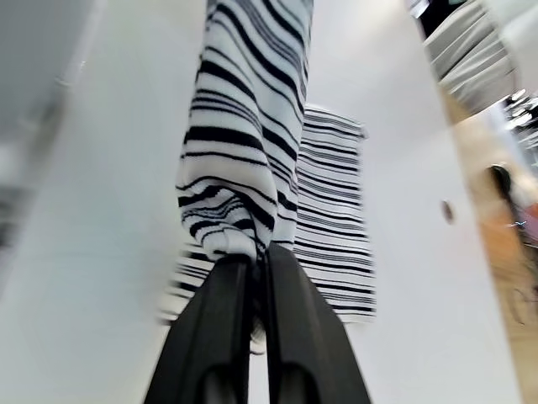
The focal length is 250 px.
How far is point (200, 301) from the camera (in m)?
0.068
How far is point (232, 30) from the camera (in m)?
0.104
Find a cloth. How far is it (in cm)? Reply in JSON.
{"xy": [243, 167], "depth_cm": 9.5}
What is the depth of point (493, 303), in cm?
42.1
